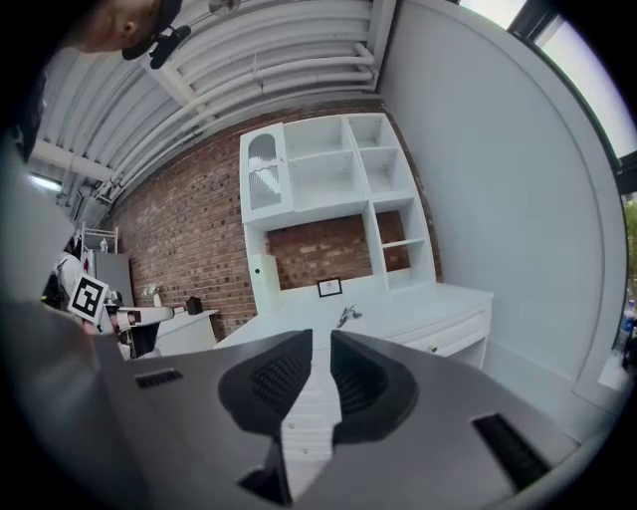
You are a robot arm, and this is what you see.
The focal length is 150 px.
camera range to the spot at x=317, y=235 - 108.3 cm.
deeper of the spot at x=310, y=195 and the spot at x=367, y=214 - The spot at x=310, y=195.
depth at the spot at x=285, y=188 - 76.6 cm.
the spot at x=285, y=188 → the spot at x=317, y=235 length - 42.0 cm.
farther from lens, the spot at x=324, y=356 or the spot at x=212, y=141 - The spot at x=212, y=141.
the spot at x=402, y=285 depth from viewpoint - 79.0 cm.
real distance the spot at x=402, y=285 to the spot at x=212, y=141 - 219.1 cm.
